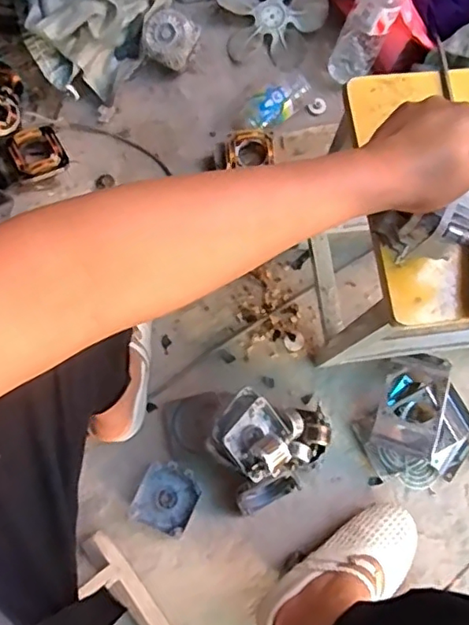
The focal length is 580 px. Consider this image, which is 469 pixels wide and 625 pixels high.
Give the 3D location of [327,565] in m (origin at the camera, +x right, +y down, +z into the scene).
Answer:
(0.119, 0.319, 0.757)

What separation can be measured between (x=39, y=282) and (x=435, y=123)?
0.274m

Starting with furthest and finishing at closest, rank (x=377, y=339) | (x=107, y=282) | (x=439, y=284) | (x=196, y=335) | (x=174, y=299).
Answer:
(x=196, y=335)
(x=377, y=339)
(x=439, y=284)
(x=174, y=299)
(x=107, y=282)

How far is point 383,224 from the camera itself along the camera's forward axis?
1.423 feet

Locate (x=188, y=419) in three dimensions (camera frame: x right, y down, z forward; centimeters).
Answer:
(-6.6, 15.4, 86.6)

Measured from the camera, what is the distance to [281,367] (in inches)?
35.52

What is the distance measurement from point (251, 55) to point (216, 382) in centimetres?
55.9

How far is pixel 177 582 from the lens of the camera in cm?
85.1

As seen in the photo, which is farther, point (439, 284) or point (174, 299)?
point (439, 284)

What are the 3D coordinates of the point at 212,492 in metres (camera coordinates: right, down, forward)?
(-0.031, 0.258, 0.865)

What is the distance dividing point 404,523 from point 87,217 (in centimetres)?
69.9

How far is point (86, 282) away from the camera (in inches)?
11.62

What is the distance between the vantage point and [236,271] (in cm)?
34.6

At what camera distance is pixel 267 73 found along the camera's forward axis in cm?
96.8

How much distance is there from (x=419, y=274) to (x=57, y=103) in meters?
0.764

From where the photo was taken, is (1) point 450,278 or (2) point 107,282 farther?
(1) point 450,278

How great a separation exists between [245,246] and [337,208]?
0.068m

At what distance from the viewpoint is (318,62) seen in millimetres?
969

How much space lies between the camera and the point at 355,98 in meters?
0.501

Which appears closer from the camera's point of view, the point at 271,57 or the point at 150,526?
the point at 150,526

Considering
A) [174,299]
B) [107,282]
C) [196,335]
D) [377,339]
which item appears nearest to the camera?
[107,282]

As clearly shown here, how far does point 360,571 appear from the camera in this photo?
2.460 ft

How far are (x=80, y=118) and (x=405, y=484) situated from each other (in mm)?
785
